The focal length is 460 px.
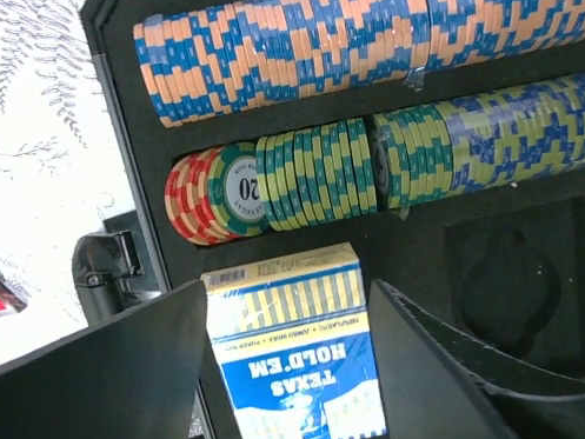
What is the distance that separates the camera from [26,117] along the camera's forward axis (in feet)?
0.76

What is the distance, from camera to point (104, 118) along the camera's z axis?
0.763ft

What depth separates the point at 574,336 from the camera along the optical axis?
21.5cm

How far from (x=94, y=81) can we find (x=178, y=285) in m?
0.11

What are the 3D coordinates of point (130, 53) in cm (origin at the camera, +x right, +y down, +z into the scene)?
(-6.2, -6.3, 17.9)

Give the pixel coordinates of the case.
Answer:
[531,297]

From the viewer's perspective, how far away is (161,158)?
187mm

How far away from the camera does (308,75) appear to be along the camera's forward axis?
0.17 m

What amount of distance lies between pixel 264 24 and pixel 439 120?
7.4 cm

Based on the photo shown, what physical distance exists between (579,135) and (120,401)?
0.18 metres

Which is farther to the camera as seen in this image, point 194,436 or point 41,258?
point 41,258

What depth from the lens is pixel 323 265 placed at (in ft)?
0.62

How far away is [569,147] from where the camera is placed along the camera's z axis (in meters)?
0.18

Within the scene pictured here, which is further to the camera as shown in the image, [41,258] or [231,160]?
[41,258]

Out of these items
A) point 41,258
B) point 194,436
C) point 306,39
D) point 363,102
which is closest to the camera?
point 306,39

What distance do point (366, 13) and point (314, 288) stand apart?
106mm

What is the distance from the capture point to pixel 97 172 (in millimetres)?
238

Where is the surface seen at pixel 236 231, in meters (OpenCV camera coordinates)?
(-0.023, 0.005, 0.192)

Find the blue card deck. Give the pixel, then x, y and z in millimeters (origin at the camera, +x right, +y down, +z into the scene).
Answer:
(296, 367), at (2, 64, 198)
